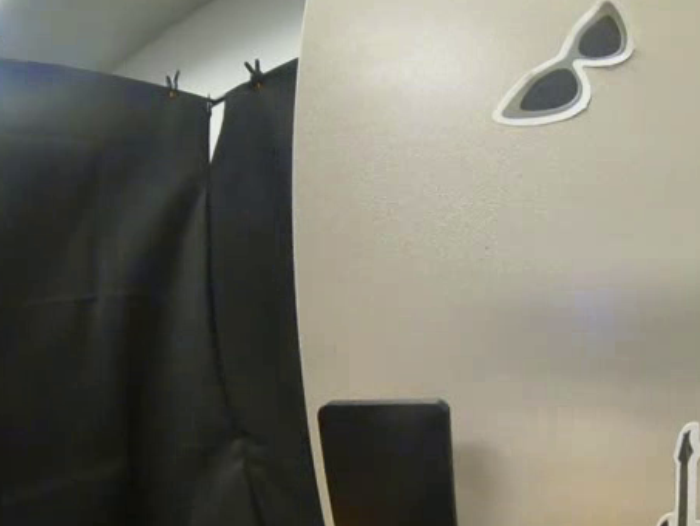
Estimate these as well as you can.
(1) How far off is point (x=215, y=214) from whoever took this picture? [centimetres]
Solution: 115.0cm
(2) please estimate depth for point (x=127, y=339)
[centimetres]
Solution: 95.7cm
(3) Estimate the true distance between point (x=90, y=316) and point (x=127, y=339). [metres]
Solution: 0.099m
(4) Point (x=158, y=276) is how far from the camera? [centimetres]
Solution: 104.2cm
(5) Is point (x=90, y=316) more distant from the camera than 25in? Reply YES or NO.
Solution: YES
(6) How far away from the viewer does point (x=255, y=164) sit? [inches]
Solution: 43.1in
